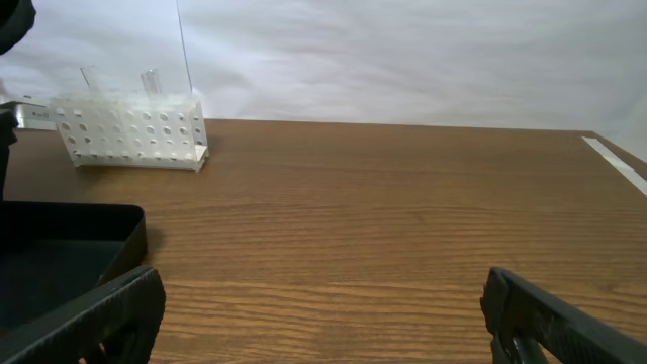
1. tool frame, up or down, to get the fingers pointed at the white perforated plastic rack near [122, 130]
The gripper should go down.
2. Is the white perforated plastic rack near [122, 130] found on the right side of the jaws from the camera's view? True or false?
false
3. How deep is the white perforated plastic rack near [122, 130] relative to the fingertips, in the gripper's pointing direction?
0.337 meters along the approach axis.
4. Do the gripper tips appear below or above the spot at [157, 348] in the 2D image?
In the 2D image, the gripper tips are above the spot at [157, 348].
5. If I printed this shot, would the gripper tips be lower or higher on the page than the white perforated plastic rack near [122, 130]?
The gripper tips are lower in the shot.
